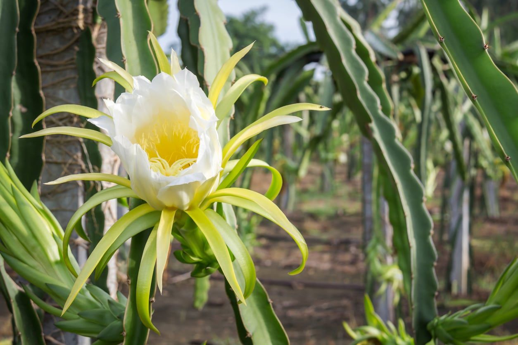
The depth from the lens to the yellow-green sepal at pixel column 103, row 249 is 772mm.
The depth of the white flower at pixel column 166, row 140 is 859mm.
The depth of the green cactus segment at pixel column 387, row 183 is 1290mm.
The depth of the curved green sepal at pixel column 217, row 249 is 779mm.
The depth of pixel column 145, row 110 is 832mm.
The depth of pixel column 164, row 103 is 836mm.
